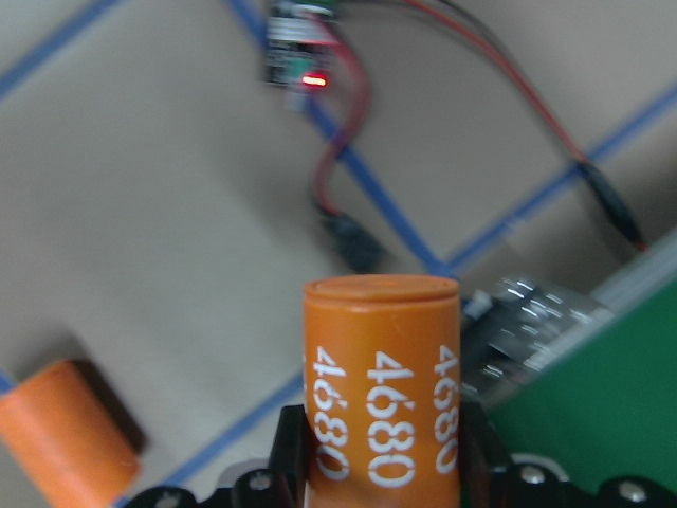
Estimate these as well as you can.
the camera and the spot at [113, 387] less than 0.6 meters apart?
Yes
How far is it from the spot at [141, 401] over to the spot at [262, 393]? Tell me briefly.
My estimate is 0.074 meters.
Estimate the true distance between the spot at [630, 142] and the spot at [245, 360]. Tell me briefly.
Approximately 0.264 meters.
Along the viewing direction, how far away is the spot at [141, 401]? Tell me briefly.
The depth is 0.298 meters.
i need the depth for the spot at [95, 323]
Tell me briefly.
It's 0.290 meters away.
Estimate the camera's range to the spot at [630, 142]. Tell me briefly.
The depth is 0.291 meters.
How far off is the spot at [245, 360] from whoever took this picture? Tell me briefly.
It's about 0.297 meters away.
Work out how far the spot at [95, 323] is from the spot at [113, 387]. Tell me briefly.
Straight line: 0.041 meters.
